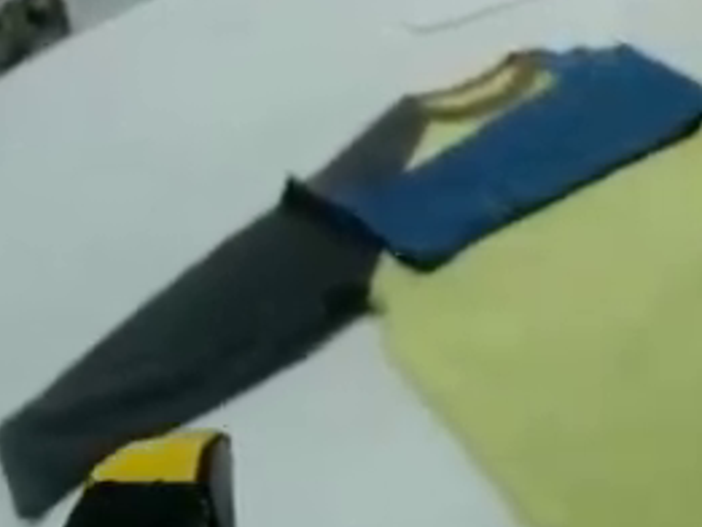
depth at the spot at pixel 114,332	40.1 cm
depth at the table at 203,79	65.7 cm
depth at the garment at 593,280	31.9 cm
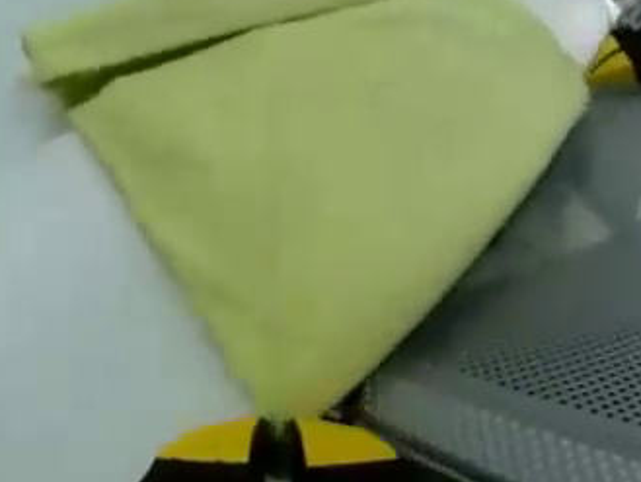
depth at the spot at pixel 279,432	12.4 cm
depth at the spot at pixel 254,125	14.8 cm
depth at the spot at pixel 279,32	16.8 cm
